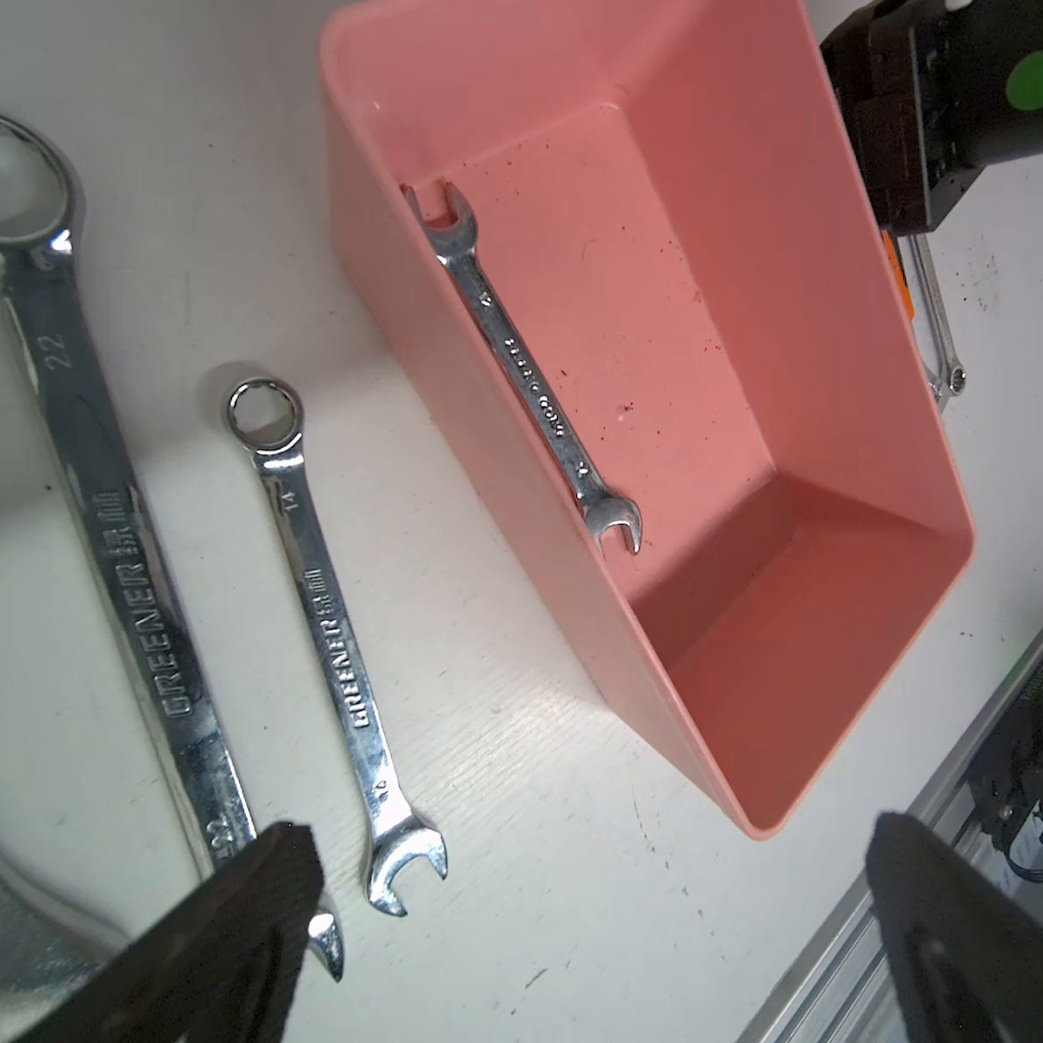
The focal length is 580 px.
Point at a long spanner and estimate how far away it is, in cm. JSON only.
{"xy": [408, 838], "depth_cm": 20.5}
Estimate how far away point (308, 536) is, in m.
0.188
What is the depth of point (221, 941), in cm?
7.2
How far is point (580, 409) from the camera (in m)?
0.240
